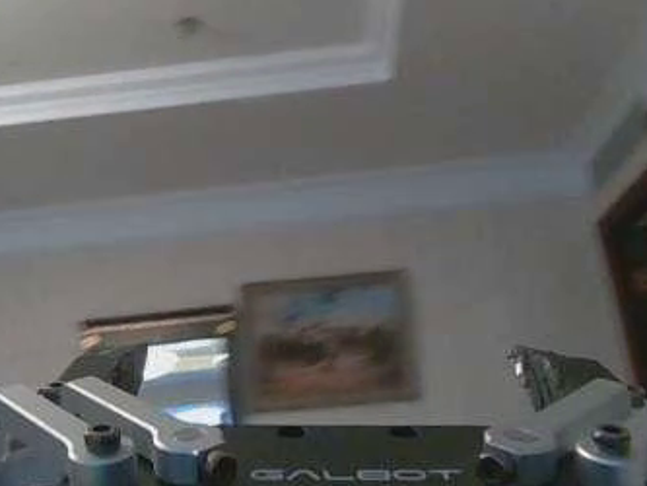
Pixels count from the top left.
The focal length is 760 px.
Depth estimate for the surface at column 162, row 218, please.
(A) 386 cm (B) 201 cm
(A) 386 cm

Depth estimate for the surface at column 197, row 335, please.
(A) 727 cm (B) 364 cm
(B) 364 cm

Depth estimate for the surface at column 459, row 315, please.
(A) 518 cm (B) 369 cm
(B) 369 cm

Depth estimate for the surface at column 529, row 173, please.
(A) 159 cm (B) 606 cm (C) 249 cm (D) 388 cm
(D) 388 cm

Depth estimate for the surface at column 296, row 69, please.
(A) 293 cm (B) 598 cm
(A) 293 cm

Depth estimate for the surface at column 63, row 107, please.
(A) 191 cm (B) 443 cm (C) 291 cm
(C) 291 cm

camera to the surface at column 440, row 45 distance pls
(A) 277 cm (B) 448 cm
(A) 277 cm

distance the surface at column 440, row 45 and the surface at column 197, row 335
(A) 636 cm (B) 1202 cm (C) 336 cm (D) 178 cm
(D) 178 cm

